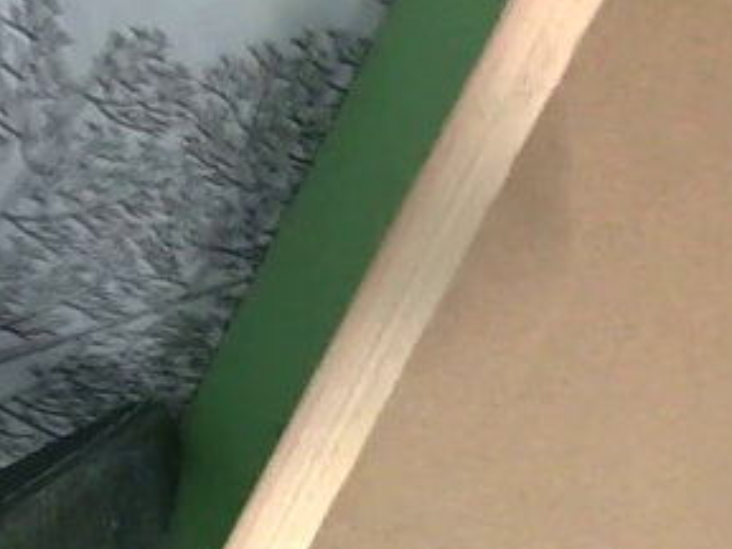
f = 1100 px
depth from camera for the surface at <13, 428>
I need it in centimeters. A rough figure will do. 14 cm
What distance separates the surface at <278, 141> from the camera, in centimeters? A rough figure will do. 14 cm
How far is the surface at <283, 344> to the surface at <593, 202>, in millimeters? 61 mm
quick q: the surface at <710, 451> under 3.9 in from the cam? No
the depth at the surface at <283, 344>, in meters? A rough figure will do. 0.14 m
